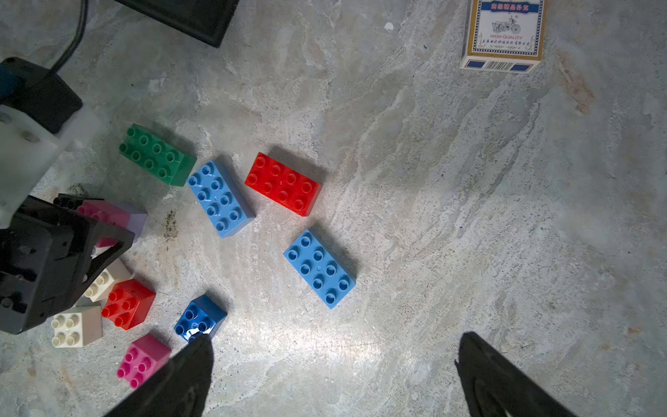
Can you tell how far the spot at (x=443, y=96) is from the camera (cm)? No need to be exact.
23 cm.
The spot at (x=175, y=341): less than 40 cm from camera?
Yes.
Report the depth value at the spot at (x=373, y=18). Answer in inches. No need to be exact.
9 in.
